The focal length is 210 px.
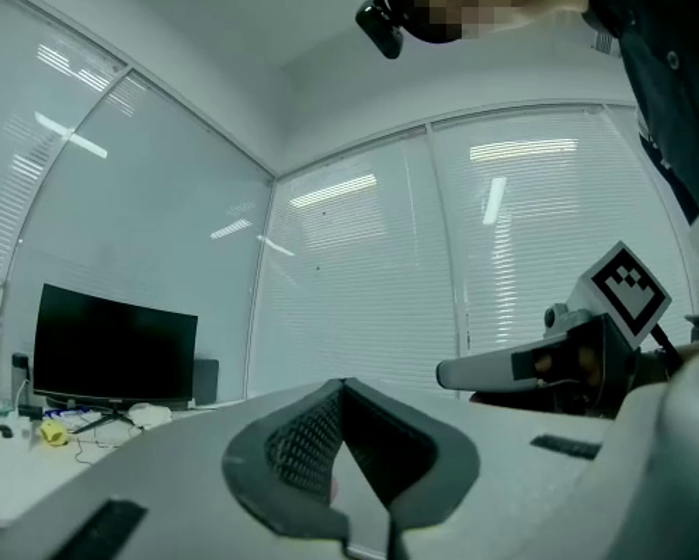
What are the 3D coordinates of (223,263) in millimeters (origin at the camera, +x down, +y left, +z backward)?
(-101, 763, -1164)

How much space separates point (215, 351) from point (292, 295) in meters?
0.56

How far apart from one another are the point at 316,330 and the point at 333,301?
0.18 m

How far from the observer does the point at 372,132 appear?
1.40 meters

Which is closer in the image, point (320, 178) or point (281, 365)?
point (281, 365)

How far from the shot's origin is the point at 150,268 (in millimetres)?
779

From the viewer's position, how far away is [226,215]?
1.21 meters

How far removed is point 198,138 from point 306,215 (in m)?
0.90

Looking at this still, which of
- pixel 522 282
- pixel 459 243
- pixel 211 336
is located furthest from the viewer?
pixel 211 336

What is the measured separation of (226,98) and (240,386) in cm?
209.4

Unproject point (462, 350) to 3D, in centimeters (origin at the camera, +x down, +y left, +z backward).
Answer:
(28.5, -46.0, -78.9)

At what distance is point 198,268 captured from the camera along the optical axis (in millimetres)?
1013

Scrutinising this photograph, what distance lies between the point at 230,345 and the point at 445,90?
7.737 feet

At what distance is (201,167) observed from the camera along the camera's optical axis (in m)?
1.04

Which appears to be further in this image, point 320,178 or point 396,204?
point 320,178

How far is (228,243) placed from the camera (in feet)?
3.96

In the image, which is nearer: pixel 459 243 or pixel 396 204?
pixel 459 243

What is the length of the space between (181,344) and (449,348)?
3.657 ft

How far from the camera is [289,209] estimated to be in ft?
5.01

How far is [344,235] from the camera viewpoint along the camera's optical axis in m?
1.22

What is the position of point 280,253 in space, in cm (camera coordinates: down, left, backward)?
(-18.7, 48.5, -142.3)

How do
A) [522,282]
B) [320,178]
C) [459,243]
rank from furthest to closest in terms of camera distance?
[320,178], [459,243], [522,282]

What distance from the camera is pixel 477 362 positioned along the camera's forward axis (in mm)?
142
